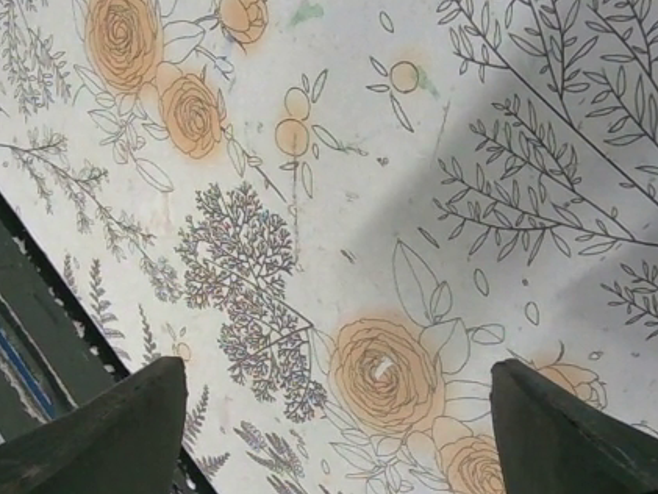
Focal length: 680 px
So how much further back is pixel x=538, y=352 than pixel x=114, y=402, then?
Options: 3.5 in | 2.5 in

2.5 in

Depth-wise, pixel x=418, y=365 or pixel x=238, y=344: which comes first?
Options: pixel x=238, y=344 | pixel x=418, y=365

pixel x=418, y=365

Which one is less deep in the scene, pixel x=32, y=275 or pixel x=441, y=130?
Options: pixel x=32, y=275 | pixel x=441, y=130

pixel x=441, y=130

Distance of pixel x=449, y=382 from the lens?
Options: 15.3 in | 7.6 in

7.6 in

Estimate the true distance between pixel x=449, y=382 and pixel x=32, y=275.
Options: 8.3 in | 20.3 in | 13.0 in

8.3 in

